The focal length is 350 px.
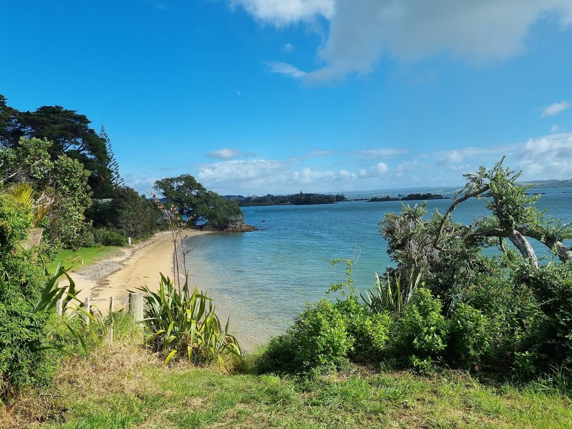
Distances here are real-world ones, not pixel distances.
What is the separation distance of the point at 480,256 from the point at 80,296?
1450 centimetres

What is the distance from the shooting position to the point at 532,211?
5.34 metres

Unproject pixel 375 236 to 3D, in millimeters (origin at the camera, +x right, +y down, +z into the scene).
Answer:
(9870, 2472, 38666)

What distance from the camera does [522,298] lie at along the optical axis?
442 centimetres

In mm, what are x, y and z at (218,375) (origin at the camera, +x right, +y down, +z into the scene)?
(-888, 2137, 4642)

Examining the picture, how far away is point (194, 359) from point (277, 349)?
123 cm

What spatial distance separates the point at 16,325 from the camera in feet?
9.15

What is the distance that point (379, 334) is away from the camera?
14.8ft

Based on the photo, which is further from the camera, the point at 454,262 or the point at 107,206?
the point at 107,206

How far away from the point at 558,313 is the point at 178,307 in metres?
4.92

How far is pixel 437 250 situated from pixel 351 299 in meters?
2.84

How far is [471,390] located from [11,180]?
9014mm

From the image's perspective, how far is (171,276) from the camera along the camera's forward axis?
20837 mm

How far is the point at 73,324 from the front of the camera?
4007mm

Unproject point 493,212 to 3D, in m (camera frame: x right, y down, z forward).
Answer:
(3.58, -0.03, 6.06)

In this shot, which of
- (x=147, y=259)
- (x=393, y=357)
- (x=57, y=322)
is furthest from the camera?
(x=147, y=259)

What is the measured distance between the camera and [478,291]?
4801 mm

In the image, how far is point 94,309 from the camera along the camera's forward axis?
477 inches

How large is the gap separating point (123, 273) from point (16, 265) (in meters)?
19.6

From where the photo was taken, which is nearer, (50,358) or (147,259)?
(50,358)

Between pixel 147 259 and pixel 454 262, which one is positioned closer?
pixel 454 262

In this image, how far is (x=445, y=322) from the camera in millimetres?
4311

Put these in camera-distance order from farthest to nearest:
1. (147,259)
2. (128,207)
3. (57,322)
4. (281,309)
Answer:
(128,207), (147,259), (281,309), (57,322)
